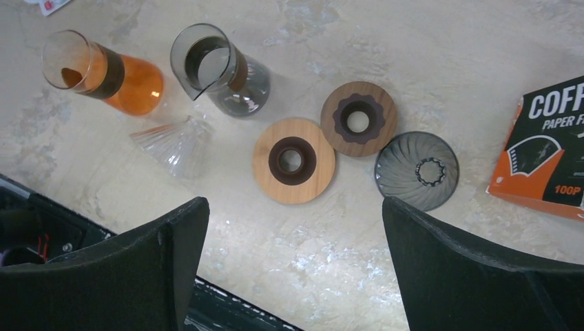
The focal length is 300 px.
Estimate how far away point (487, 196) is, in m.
0.388
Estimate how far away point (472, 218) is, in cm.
39.1
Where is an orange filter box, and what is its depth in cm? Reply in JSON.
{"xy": [538, 176], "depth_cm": 30.7}
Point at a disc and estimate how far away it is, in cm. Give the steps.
Position in the image: (293, 185)
Opposite edges: (270, 126), (315, 197)
Apparent span = sqrt((315 - 270)**2 + (197 - 126)**2) = 84 px
Real span ~ 11.8 cm
Distance = focal length * real span / apparent span = 300 * 11.8 / 84 = 42.1 cm
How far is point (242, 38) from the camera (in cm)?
45.2
